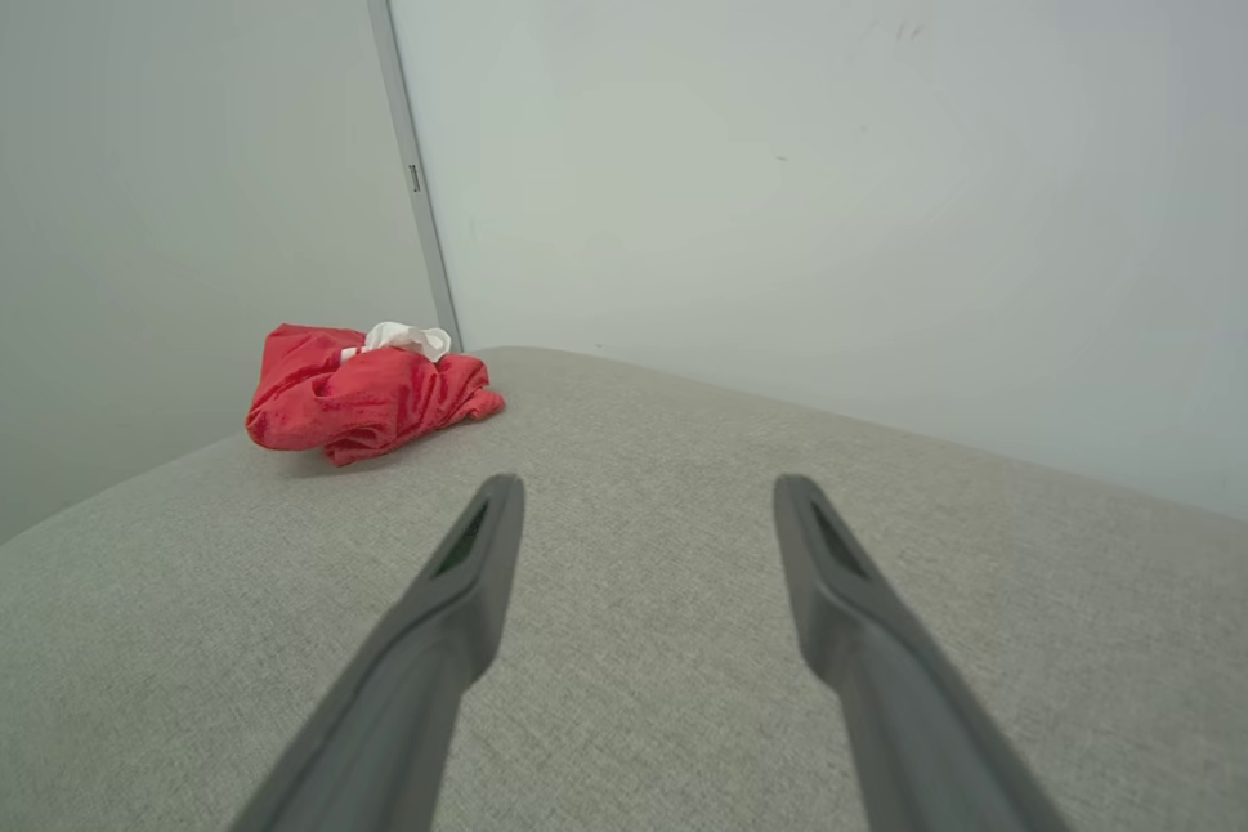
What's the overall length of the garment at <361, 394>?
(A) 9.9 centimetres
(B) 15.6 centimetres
(B)
